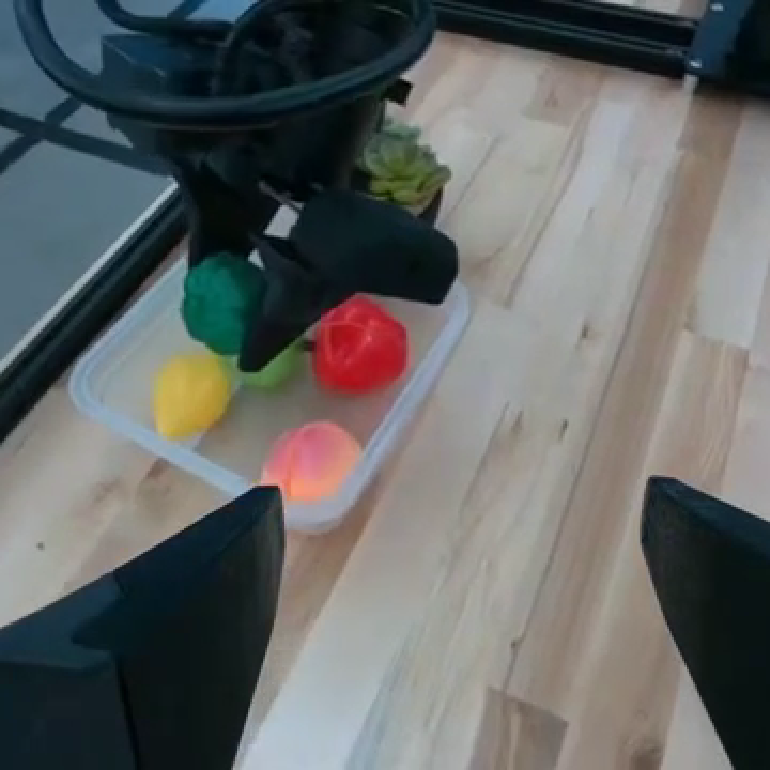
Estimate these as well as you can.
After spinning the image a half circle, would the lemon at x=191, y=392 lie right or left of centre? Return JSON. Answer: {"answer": "right"}
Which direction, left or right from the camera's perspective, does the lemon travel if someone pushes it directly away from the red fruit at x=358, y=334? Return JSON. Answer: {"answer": "left"}
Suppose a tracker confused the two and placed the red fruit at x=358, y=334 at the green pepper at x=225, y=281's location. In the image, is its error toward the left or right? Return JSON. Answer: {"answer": "left"}
